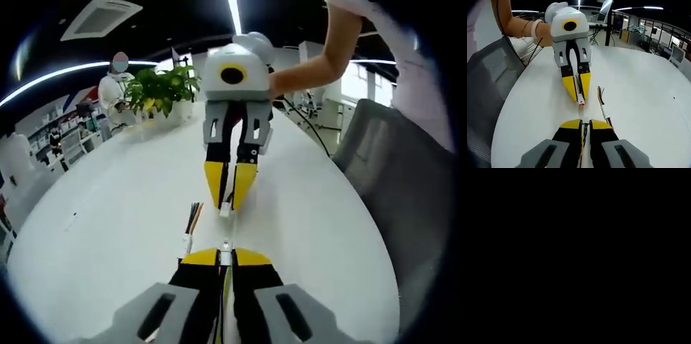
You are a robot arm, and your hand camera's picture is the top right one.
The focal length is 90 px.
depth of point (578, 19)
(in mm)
About 118 millimeters from the camera.
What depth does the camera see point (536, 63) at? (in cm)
The depth is 34.5 centimeters.
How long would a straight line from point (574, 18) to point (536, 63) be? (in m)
0.294 meters
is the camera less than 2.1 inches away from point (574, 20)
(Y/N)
N
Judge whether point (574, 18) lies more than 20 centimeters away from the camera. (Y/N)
N
